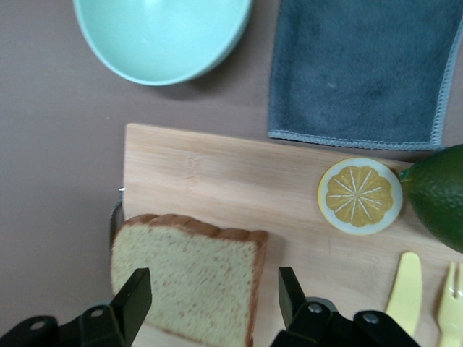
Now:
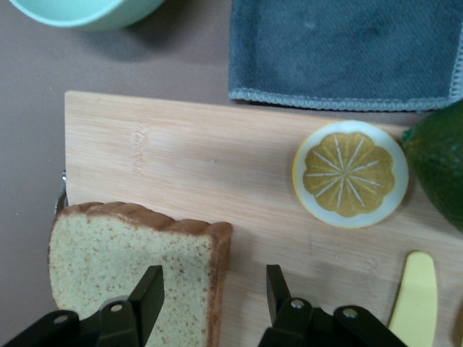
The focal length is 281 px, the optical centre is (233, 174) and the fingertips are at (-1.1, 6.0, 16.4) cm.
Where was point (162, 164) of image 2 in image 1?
[211, 185]
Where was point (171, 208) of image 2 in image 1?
[217, 219]
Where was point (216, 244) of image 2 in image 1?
[259, 248]
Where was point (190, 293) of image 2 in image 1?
[236, 286]
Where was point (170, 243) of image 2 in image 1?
[221, 248]
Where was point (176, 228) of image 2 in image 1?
[226, 236]
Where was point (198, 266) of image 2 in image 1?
[244, 264]
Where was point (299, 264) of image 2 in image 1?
[320, 261]
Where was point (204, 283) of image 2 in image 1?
[248, 278]
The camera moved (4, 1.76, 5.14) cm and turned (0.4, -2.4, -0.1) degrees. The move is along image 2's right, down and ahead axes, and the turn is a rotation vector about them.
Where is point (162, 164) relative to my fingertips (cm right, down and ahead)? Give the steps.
Match in image 1: (211, 185)
Lens distortion: small
Without the rotation = (211, 185) rotated by (-0.4, 2.4, 0.1) degrees = (223, 187)
Shift in x = 223 - 162 = 61 px
Pixels from centre = 223 - 233 = -10 px
Depth = (focal length × move right - pixels from centre × move ahead) / shift = (281 × 4 - (-10) × 5.14) / 61 = (1124 - (-51.4)) / 61 = 1175.4 / 61 = 19.3 cm
Right of the camera = (x - centre x) × depth / focal length = (162 - 233) × 19.3 / 281 = -4.9 cm
Down from the camera = (y - centre y) × depth / focal length = (164 - 174) × 19.3 / 281 = -0.7 cm
Offset = (right, down, depth) - fingertips = (-4.9, -0.7, 19.3) - (-1.1, 6.0, 16.4) = (-3.8, -6.7, 2.9) cm
Would the fingertips close on that exact spot? no
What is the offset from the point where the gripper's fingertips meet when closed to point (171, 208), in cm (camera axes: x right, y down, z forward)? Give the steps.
Match in image 1: (217, 219)
Lens distortion: small
Without the rotation = (217, 219) rotated by (-0.4, 2.4, 0.1) degrees = (229, 221)
Shift in x = 229 - 171 = 58 px
Pixels from centre = 229 - 233 = -4 px
Depth = (focal length × move right - pixels from centre × move ahead) / shift = (281 × 4 - (-4) × 5.14) / 58 = (1124 - (-20.56)) / 58 = 1144.56 / 58 = 19.7 cm
Right of the camera = (x - centre x) × depth / focal length = (171 - 233) × 19.7 / 281 = -4.3 cm
Down from the camera = (y - centre y) × depth / focal length = (208 - 174) × 19.7 / 281 = 2.4 cm
Offset = (right, down, depth) - fingertips = (-4.3, 2.4, 19.7) - (-1.1, 6.0, 16.4) = (-3.2, -3.6, 3.3) cm
Would the fingertips close on that exact spot? no
